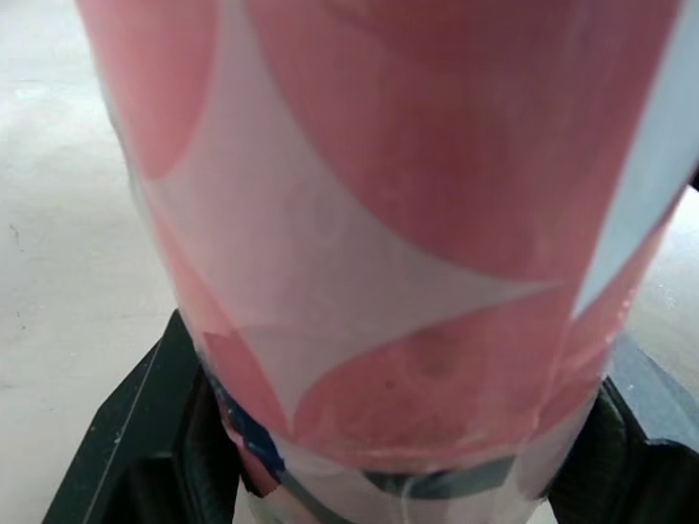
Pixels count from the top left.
### So is point (125, 421) further from the camera than 10cm, would you say? Return JSON.
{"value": false}

### So is point (652, 368) further from the camera than 9cm, would you say? Return JSON.
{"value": false}

### So is point (303, 9) further from the camera than 3cm, would you say? Return JSON.
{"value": true}

### So is point (57, 356) further from the camera than 5cm, would you say? Return JSON.
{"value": true}

### So is point (615, 51) further from the camera than 9cm, would you say? Return JSON.
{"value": false}

### So is point (634, 438) further from the camera than 2cm, would you say? Return JSON.
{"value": true}

### Using depth, how far is point (634, 438) from point (57, 356), in centimeters? Return JSON.
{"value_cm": 11.2}

